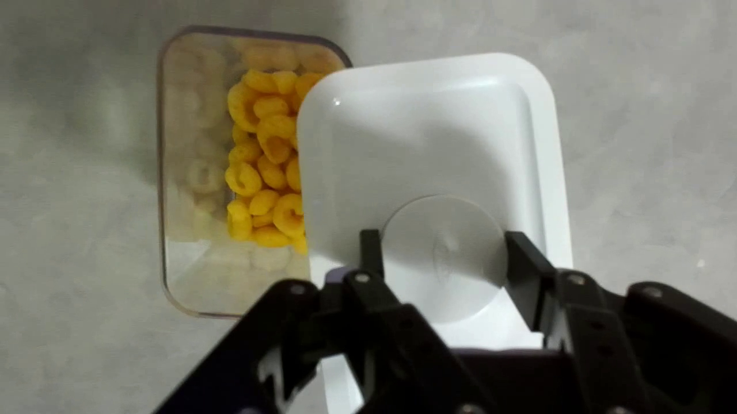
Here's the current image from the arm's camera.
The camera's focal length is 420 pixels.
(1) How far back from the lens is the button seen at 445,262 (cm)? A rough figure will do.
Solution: 17 cm
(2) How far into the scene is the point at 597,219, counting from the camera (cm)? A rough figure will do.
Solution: 41 cm
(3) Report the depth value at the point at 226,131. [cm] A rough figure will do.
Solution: 37 cm
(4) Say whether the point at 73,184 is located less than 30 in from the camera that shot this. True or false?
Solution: True
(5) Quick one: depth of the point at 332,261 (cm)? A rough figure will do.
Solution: 17 cm
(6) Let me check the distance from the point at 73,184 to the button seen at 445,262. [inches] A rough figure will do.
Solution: 14 in
